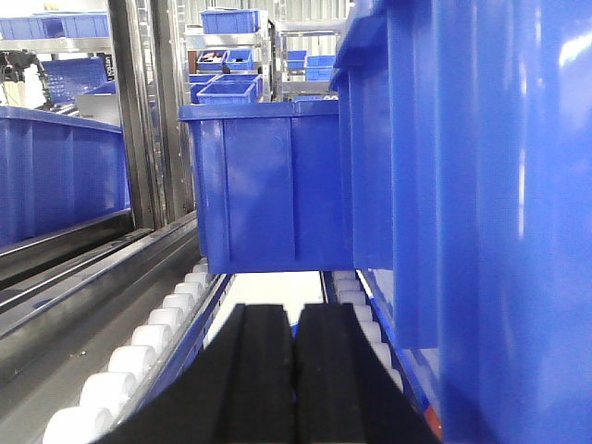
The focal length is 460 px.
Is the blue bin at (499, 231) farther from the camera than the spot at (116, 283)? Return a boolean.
False
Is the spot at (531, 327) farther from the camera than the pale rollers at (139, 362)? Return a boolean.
False
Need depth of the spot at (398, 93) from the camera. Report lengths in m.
Roughly 0.199 m.
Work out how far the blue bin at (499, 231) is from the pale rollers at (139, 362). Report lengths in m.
Roughly 0.301 m.
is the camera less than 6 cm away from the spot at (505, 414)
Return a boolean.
False
